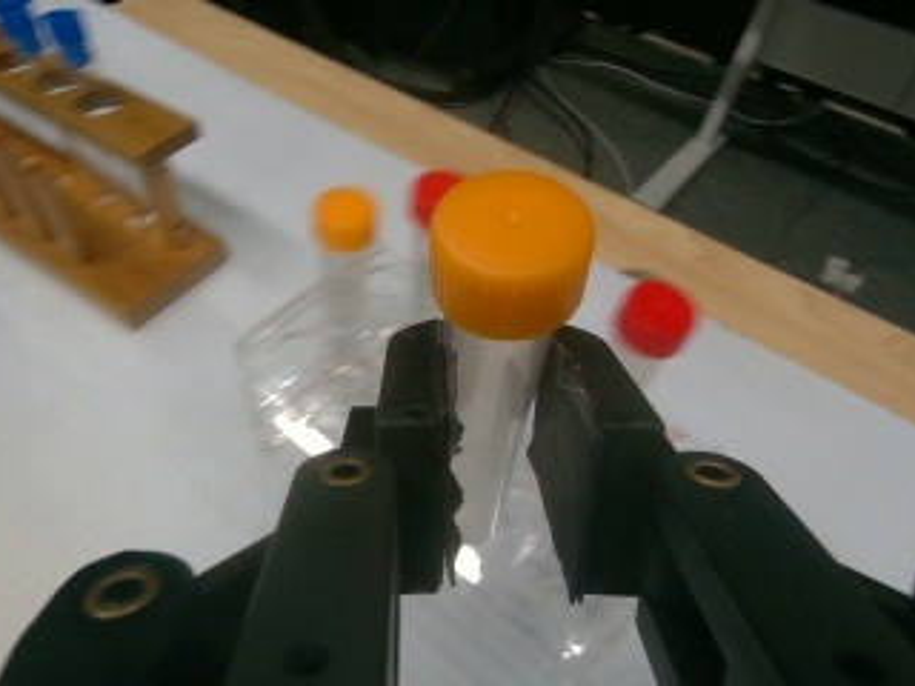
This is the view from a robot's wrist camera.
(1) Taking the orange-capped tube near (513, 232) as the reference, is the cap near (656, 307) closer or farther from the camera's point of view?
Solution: farther
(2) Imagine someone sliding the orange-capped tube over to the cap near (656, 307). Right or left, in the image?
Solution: right
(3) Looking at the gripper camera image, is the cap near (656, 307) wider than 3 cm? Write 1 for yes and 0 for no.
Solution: 0
